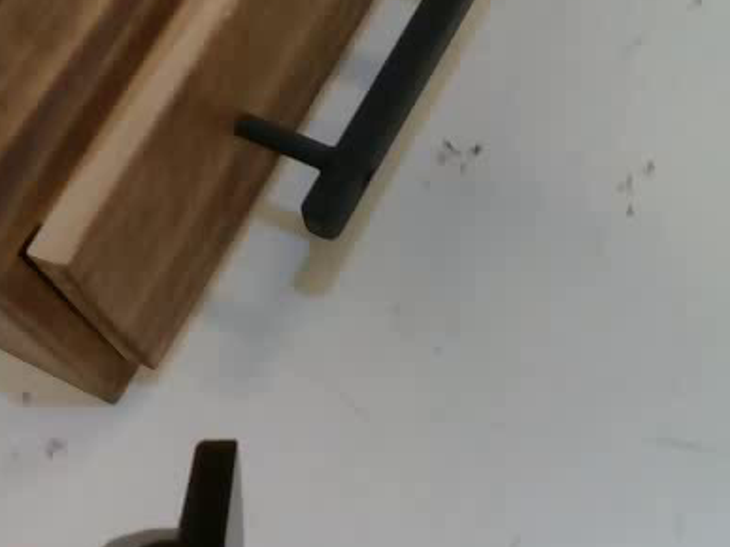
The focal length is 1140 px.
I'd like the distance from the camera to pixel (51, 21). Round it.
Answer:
38 cm
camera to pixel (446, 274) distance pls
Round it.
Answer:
47 cm
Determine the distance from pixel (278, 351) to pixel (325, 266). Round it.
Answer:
4 cm
